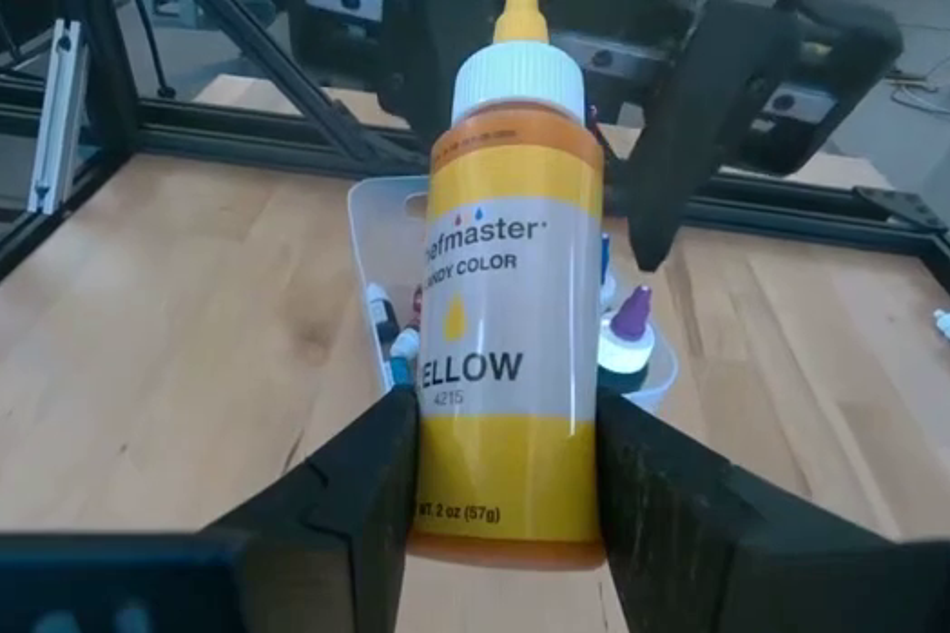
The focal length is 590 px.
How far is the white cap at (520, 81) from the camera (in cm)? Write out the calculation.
Real size ≈ 2.4 cm
Endpoints: (455, 81), (582, 81)
Size in the image = 582 - 455 = 127 px
Depth = focal length × real size / size in the image = 590 × 2.4 / 127 = 11.1 cm
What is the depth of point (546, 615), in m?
0.268
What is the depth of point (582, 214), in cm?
9.8
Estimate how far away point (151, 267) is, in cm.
42.0
